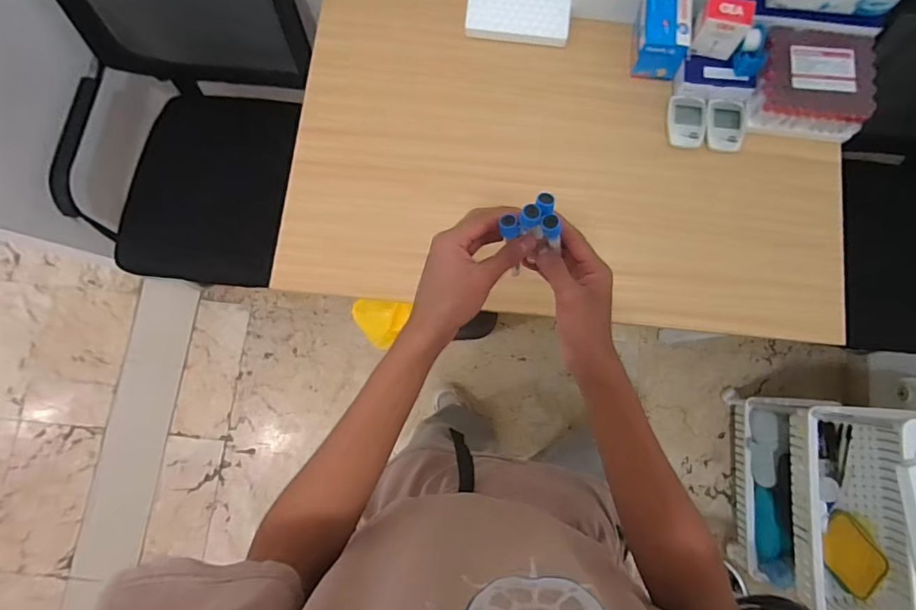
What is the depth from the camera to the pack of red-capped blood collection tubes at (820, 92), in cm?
73.6
